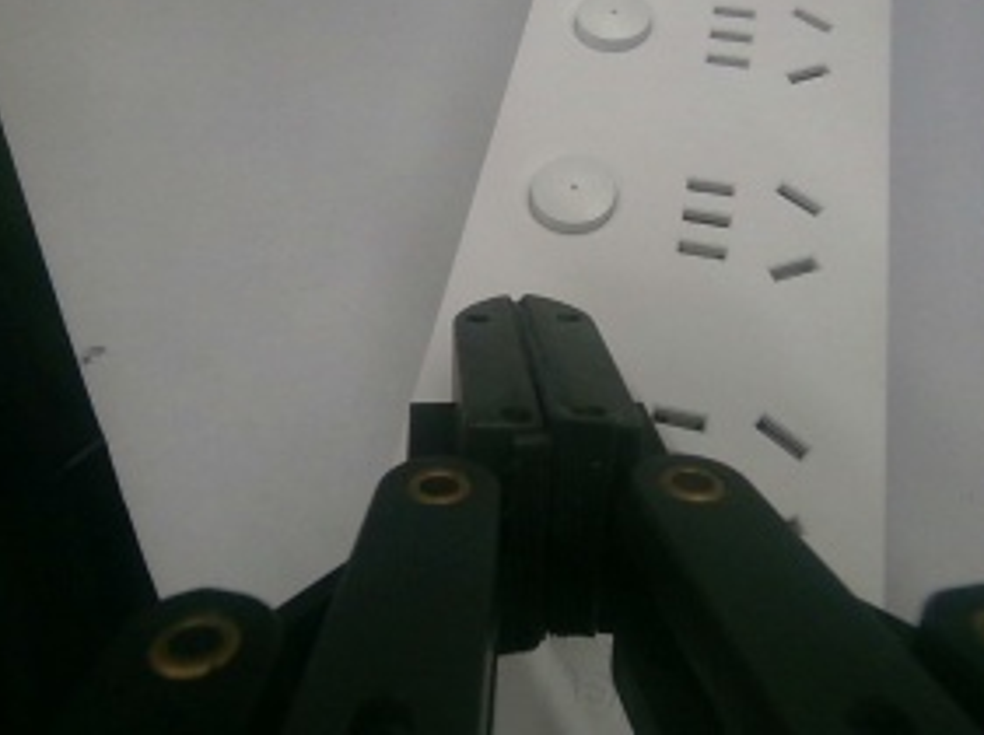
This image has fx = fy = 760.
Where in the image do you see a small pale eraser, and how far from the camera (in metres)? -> No small pale eraser in view, so I can't say.
Let's figure out how wide the round button seen at (x=569, y=190) is. I need it in metres. -> 0.014 metres
